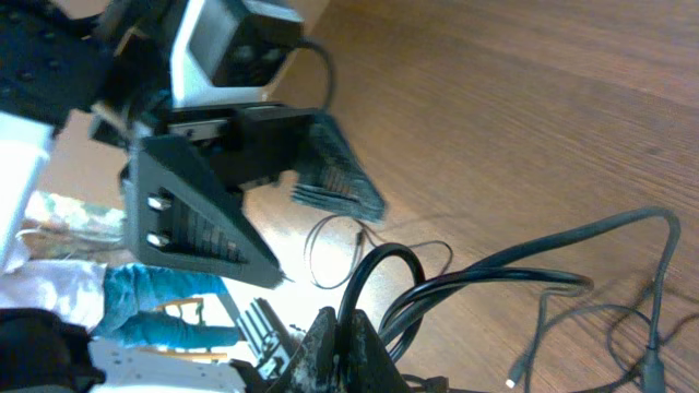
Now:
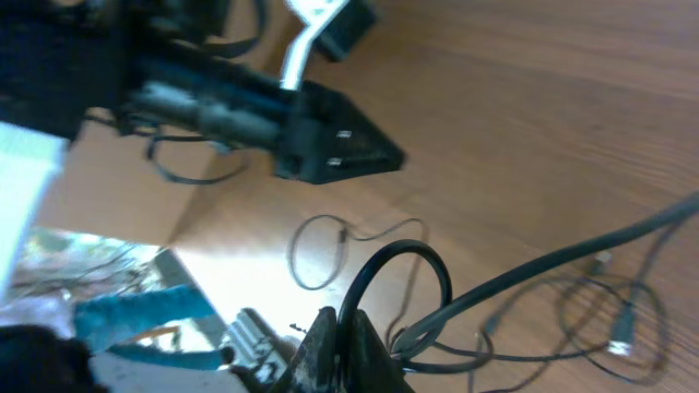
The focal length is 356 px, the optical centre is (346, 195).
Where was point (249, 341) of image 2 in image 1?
[259, 332]
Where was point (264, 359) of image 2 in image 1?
[271, 352]
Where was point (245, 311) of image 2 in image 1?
[257, 301]
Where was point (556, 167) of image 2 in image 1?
[597, 190]
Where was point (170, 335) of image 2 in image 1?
[195, 305]
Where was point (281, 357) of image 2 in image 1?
[286, 353]
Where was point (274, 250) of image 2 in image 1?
[291, 243]
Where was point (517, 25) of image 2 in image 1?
[569, 26]
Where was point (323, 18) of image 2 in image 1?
moved
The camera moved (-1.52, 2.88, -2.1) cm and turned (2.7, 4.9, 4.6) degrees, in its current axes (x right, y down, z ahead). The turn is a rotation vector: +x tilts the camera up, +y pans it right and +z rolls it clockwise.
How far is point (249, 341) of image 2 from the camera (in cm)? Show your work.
In image 1: (259, 332)
Lens distortion: small
With the camera's turn undone = (259, 332) rotated by (-2.7, -4.9, -4.6) degrees = (236, 363)
Parallax in y = 363 - 341 = 22 px
Pixels from centre = 363 - 195 = 168 px
Depth = (focal length * move down - pixels from centre * move ahead) / parallax = (356 * 2.88 - 168 * (-2.1)) / 22 = (1025.28 - (-352.8)) / 22 = 1378.08 / 22 = 62.6 cm
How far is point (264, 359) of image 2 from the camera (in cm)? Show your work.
In image 1: (271, 352)
Lens distortion: small
With the camera's turn undone = (271, 352) rotated by (-2.7, -4.9, -4.6) degrees = (251, 383)
Parallax in y = 383 - 359 = 24 px
Pixels from centre = 383 - 195 = 188 px
Depth = (focal length * move down - pixels from centre * move ahead) / parallax = (356 * 2.88 - 188 * (-2.1)) / 24 = (1025.28 - (-394.8)) / 24 = 1420.08 / 24 = 59.2 cm
